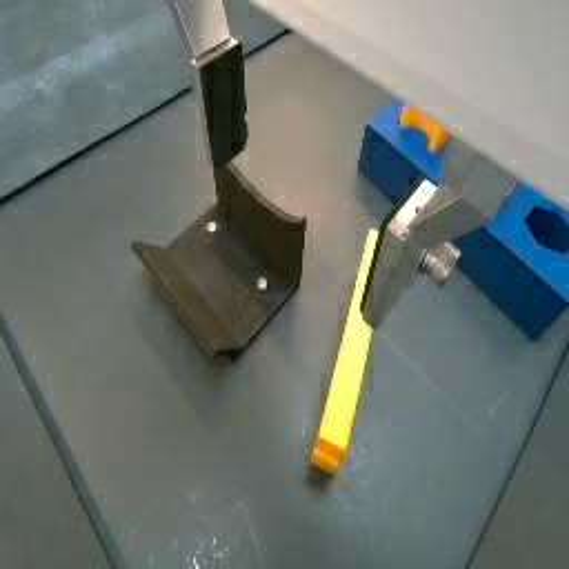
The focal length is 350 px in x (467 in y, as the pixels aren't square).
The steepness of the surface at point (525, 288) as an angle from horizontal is 90 degrees.
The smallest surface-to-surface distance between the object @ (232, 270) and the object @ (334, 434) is 47 mm.
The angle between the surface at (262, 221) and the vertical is 1 degree.
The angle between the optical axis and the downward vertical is 35 degrees.
